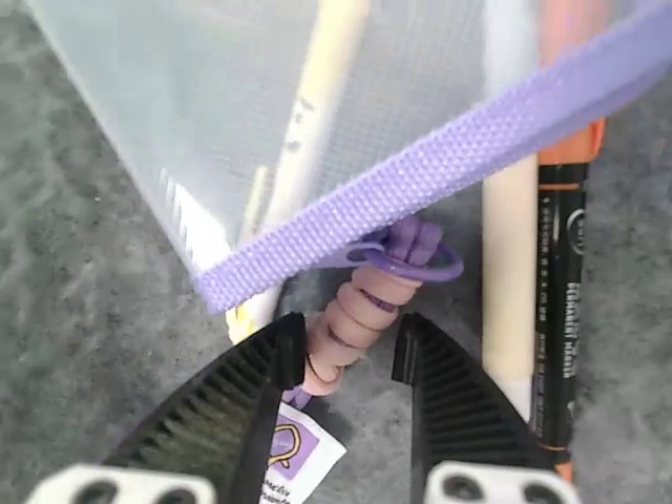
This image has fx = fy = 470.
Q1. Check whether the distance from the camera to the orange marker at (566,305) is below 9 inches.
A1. yes

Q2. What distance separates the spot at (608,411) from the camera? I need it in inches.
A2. 5.1 inches

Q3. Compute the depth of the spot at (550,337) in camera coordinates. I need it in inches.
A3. 4.7 inches

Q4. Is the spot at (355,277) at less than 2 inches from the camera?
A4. no

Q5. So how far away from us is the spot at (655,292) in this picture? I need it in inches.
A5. 4.9 inches

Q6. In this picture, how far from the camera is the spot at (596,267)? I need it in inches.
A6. 5.0 inches

